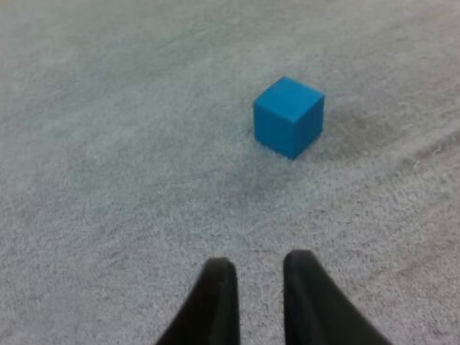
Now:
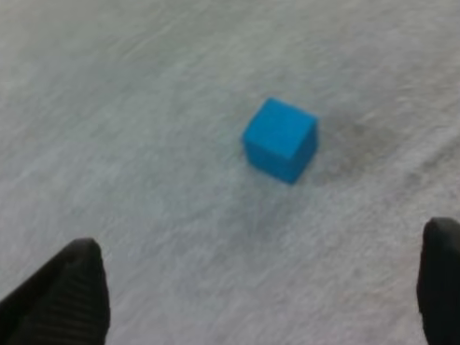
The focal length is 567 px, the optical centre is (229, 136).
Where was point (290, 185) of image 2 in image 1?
[290, 159]
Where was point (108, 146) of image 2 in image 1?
[128, 115]
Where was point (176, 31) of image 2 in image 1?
[207, 37]
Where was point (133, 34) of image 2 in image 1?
[169, 35]
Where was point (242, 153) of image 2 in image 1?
[250, 131]
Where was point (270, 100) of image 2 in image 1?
[283, 78]
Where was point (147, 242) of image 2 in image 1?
[148, 192]
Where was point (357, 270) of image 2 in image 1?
[345, 233]
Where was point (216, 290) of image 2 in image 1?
[205, 236]
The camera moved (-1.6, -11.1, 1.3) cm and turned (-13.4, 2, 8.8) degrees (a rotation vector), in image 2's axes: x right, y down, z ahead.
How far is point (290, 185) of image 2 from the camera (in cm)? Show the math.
Match in image 1: (290, 159)
Lens distortion: small
Corrected for the turn = (290, 159) rotated by (13.4, -2, -8.8) degrees = (264, 17)
Parallax in y = 17 - 185 = -168 px
Pixels from centre = 17 - 136 = -119 px
Depth = (focal length * move down - pixels from centre * move ahead) / parallax = (567 * (-11.1) - (-119) * 1.3) / (-168) = (-6293.7 - (-154.7)) / (-168) = -6139 / (-168) = 36.5 cm
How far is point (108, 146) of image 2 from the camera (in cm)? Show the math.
Match in image 1: (128, 115)
Lens distortion: small
Corrected for the turn = (128, 115) rotated by (13.4, -2, -8.8) degrees = (91, -3)
Parallax in y = -3 - 146 = -149 px
Pixels from centre = -3 - 136 = -139 px
Depth = (focal length * move down - pixels from centre * move ahead) / parallax = (567 * (-11.1) - (-139) * 1.3) / (-149) = (-6293.7 - (-180.7)) / (-149) = -6113 / (-149) = 41.0 cm
